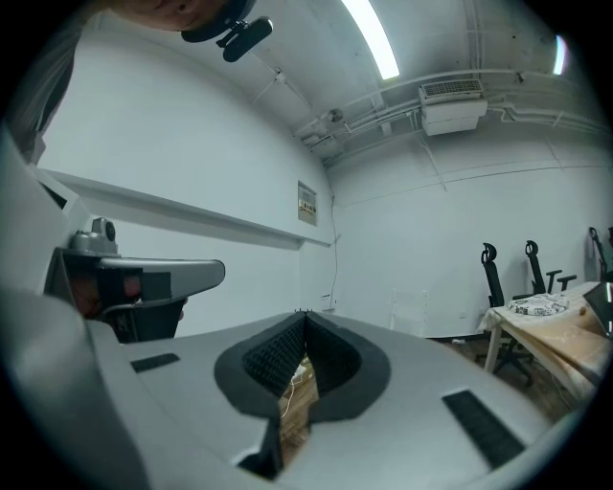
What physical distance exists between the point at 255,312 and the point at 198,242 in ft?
2.490

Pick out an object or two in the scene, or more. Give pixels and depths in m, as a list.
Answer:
- chair [411, 311]: 0.922 m

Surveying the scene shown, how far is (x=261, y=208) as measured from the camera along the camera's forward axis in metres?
1.219

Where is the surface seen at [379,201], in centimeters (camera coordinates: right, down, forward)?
(106.5, -62.6, 191.4)

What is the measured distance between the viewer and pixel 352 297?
1989 millimetres

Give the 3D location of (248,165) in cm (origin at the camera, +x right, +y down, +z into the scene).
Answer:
(-50.7, -70.5, 113.6)

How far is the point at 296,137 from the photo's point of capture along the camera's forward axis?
1.799 m

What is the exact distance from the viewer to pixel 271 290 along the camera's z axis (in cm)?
137.7

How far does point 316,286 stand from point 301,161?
169.9 cm

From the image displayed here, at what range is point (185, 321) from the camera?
72.6cm

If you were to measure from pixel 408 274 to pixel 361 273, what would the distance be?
0.630 meters

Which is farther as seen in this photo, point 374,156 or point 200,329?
point 374,156

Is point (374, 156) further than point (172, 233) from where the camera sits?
Yes

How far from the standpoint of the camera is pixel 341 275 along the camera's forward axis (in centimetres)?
214.7

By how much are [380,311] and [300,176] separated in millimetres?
2075

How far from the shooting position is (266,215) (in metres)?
1.256

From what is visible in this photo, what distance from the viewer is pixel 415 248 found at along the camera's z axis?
157.3 centimetres

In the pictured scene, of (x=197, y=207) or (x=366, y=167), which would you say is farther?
(x=366, y=167)
